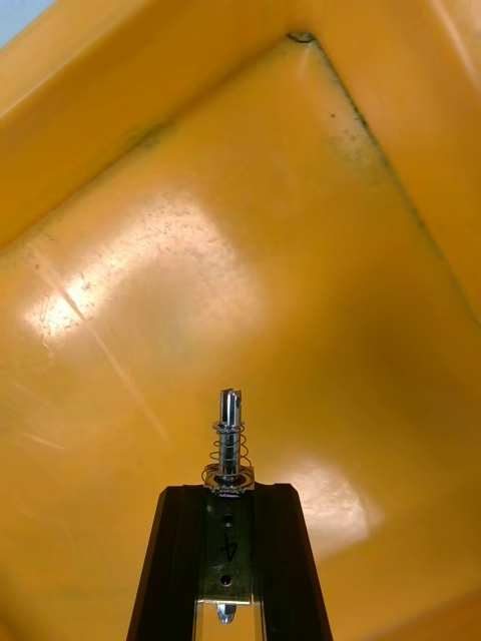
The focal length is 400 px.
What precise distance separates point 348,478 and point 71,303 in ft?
0.518

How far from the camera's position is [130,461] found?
199 mm

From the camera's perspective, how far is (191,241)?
177 mm

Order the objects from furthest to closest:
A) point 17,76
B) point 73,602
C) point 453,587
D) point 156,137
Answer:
point 73,602
point 453,587
point 156,137
point 17,76

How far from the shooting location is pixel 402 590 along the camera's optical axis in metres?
0.200

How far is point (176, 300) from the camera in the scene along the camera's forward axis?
183mm

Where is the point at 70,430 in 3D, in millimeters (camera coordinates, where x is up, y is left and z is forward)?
(-61, 81, 199)

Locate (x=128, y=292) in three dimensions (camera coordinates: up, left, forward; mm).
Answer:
(8, 48, 184)

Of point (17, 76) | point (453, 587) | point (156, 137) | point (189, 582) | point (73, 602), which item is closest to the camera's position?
point (189, 582)

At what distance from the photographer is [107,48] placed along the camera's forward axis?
4.28 inches

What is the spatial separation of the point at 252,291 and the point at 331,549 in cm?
13.8

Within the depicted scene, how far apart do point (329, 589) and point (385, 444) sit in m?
0.087

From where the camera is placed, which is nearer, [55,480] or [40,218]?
[40,218]

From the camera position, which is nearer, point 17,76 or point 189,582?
point 189,582

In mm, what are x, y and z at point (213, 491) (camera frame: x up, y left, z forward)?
(-47, 4, 102)

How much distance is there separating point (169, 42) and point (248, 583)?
15.3 cm

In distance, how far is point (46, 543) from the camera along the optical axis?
0.212 metres

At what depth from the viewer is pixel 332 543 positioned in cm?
19.8

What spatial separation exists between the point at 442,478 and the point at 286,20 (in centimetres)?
21.2

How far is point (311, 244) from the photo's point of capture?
173mm

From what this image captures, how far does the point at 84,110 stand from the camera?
128mm

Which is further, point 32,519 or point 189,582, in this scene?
point 32,519
